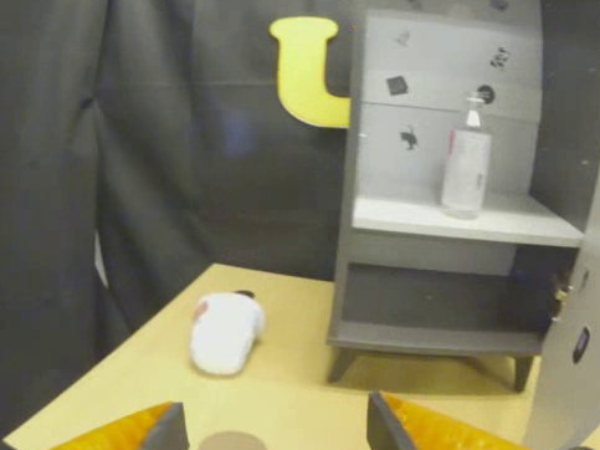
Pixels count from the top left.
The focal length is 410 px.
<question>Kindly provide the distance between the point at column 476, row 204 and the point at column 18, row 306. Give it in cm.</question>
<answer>Around 103.7 cm, point to point.</answer>
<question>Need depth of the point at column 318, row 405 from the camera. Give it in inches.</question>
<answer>It's roughly 24.0 in from the lens.</answer>
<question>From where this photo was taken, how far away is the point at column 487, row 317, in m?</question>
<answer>Roughly 0.645 m.</answer>
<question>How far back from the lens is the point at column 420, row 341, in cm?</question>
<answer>Around 58.7 cm.</answer>
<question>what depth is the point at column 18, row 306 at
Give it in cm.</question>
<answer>It's 79.9 cm away.</answer>
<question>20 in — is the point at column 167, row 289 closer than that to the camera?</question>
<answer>no</answer>
